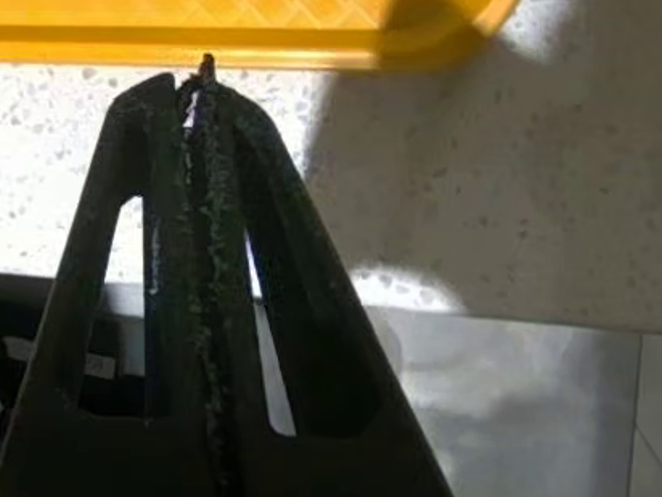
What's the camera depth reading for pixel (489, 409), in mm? 1086
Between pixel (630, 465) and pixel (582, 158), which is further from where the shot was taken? pixel (630, 465)
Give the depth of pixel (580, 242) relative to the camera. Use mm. 297
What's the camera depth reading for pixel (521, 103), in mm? 293
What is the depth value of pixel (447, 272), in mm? 301
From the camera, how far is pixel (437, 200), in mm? 299
